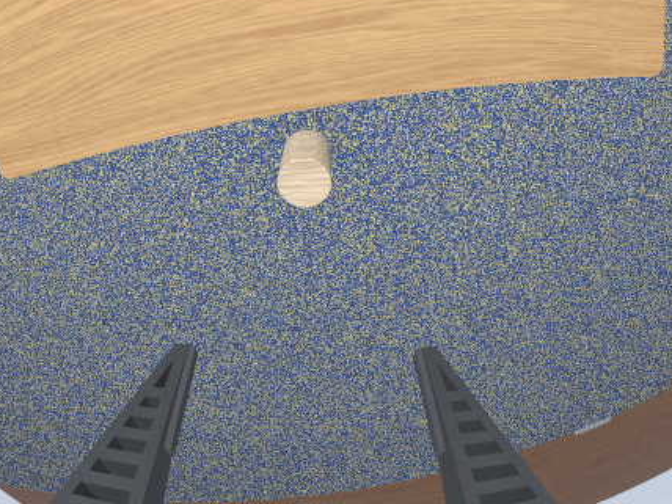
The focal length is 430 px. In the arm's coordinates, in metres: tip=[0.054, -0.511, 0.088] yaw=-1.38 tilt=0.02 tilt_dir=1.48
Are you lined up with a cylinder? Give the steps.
Cylinder: at (305, 170)
Going straight down, the gripper lands at: (312, 184)
Offset right in the image ≈ -0.004 m
Offset up in the image ≈ 0.007 m
Image right, in the arm's axes = (cos(yaw), sin(yaw)) = (cos(-1.38), sin(-1.38)) = (0.190, -0.982)
Image up, in the arm's axes = (-sin(yaw), cos(yaw)) = (0.982, 0.190)
Move = offset right × image right + offset up × image up = -0.004 × (0.190, -0.982) + 0.007 × (0.982, 0.190) = (0.006, 0.005) m
Target = tip + move = (0.054, -0.511) + (0.006, 0.005) = (0.060, -0.506) m
Length of the move = √(0.006² + 0.005²) = 0.008 m
Lined up (within 0.02 m)? 0.008 < 0.02, so yes
